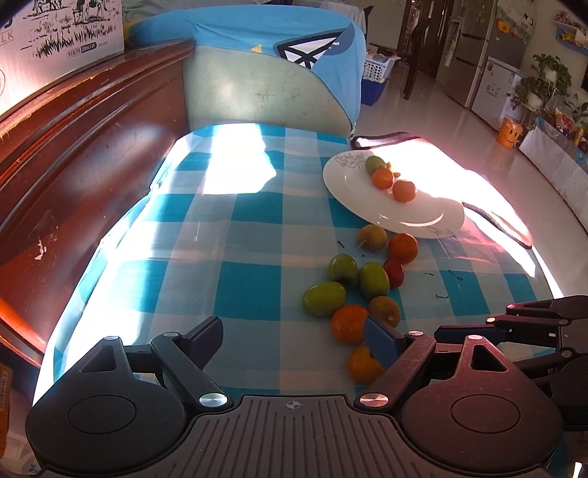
Toward which side of the frame must the green fruit @ 321,299 be moved to get to the white plate @ 427,218? Choose left or right.
(A) left
(B) right

B

Getting the blue cover @ 325,42 to the white plate @ 427,218 means moving it which way on screen, right or left?
(A) right
(B) left

A

Given a 0.015 m finger opening, is the green fruit @ 321,299 narrow enough?
(A) No
(B) Yes

A

